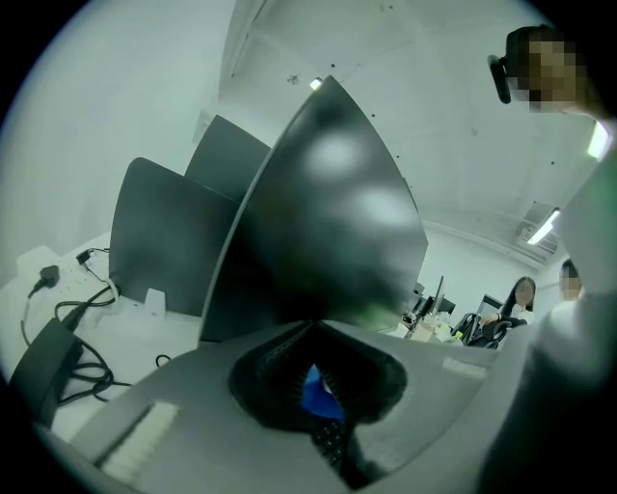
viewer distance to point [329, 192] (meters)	0.15
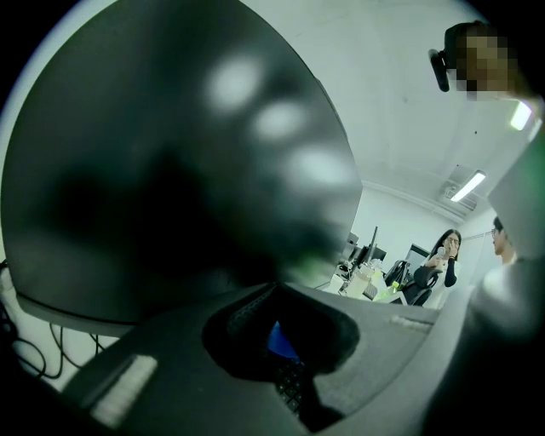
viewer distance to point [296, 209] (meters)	0.15
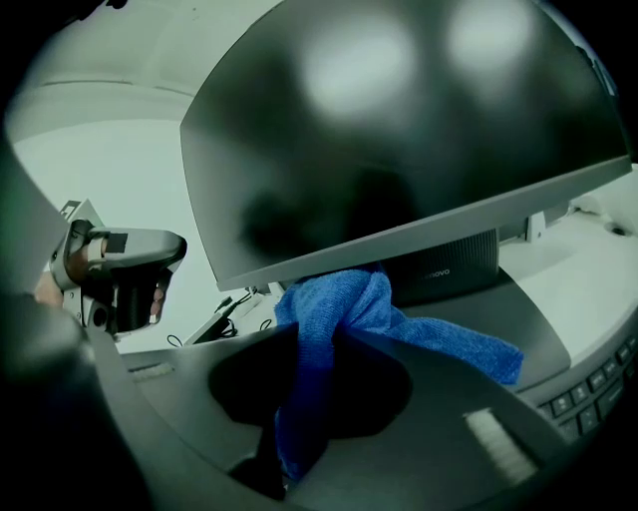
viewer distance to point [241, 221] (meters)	0.15
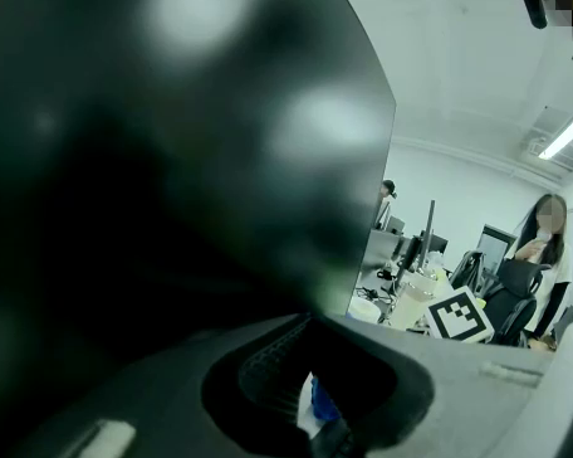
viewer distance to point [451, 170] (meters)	2.67
